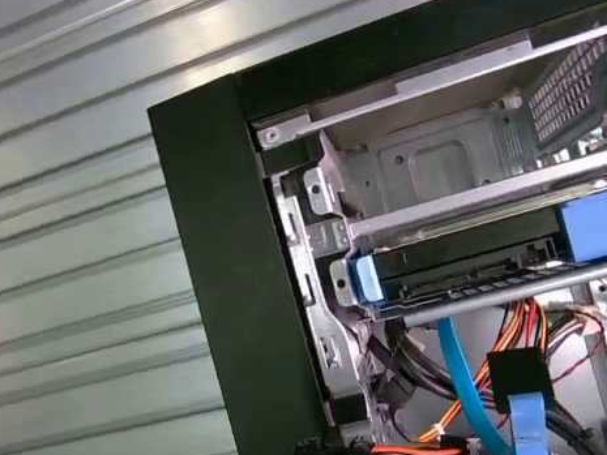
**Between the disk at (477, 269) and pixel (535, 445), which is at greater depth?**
the disk at (477, 269)

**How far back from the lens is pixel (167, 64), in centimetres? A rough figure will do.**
38 centimetres

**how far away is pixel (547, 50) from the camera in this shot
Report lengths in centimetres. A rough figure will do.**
17 centimetres

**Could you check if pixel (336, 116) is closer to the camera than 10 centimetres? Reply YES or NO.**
NO

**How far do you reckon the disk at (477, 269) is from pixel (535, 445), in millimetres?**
70 millimetres

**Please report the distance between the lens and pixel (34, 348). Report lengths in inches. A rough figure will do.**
15 inches

